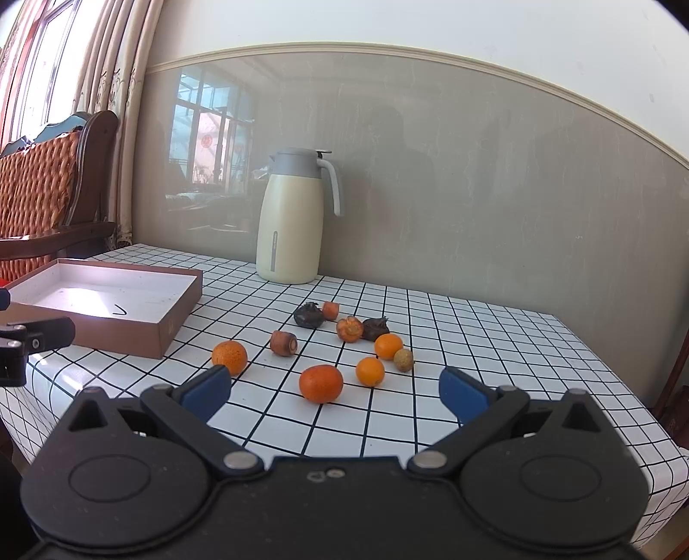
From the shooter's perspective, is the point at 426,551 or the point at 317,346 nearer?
the point at 426,551

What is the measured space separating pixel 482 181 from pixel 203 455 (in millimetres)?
741

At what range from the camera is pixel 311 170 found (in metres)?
0.60

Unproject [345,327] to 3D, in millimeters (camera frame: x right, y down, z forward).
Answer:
(11, 47, 436)

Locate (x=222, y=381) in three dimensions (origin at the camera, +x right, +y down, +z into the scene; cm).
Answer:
(-4.4, 3.4, 11.5)

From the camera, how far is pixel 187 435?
62 mm

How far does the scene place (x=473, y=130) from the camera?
61.0 cm

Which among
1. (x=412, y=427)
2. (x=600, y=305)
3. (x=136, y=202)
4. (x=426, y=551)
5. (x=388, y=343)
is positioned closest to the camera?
(x=426, y=551)

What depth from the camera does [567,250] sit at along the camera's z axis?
0.64 m

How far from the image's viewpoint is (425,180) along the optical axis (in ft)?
2.19

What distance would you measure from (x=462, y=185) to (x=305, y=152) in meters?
0.35

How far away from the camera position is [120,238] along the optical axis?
0.81 meters

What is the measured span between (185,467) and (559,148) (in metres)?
0.85

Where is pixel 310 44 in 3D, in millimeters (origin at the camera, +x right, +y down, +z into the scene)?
(-66, -607, 611)

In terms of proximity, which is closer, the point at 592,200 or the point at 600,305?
the point at 592,200

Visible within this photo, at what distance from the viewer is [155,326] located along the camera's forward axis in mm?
316

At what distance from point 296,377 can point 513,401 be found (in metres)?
0.29

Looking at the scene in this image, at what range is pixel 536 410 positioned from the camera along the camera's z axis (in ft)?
0.25

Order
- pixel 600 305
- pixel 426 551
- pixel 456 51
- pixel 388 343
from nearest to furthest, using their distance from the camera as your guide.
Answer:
pixel 426 551, pixel 388 343, pixel 456 51, pixel 600 305

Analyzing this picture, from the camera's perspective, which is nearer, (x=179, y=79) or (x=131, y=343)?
(x=131, y=343)

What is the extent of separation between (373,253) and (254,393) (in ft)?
1.63

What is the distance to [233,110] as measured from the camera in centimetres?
69.4

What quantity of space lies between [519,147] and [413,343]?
0.53 metres
